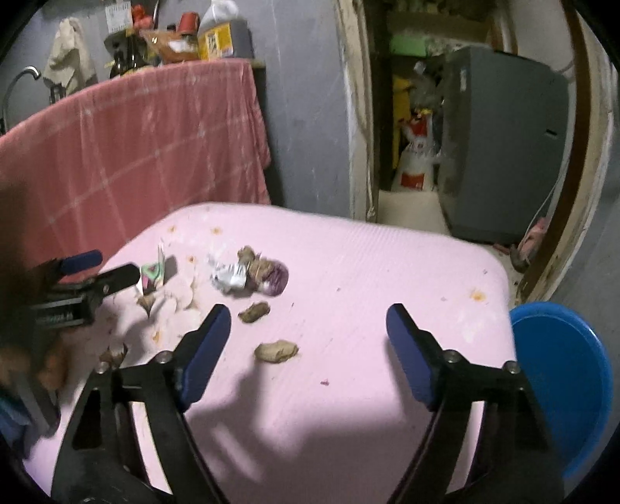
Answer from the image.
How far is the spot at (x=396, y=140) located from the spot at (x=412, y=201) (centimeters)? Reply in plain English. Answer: Taking depth into account, the spot at (x=396, y=140) and the spot at (x=412, y=201) are 39.9 cm apart.
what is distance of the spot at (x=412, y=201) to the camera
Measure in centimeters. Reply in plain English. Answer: In this image, the depth of the spot at (x=412, y=201) is roughly 126.7 cm.
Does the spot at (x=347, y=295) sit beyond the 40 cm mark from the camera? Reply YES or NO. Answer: NO
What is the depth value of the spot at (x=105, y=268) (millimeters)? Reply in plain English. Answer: The spot at (x=105, y=268) appears at a camera distance of 247 mm.
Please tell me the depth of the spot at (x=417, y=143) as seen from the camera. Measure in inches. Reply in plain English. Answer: The z-distance from the camera to the spot at (x=417, y=143) is 47.9 in.
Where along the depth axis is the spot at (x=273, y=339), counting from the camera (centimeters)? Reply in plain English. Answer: Measured from the camera, the spot at (x=273, y=339) is 15.6 cm away.
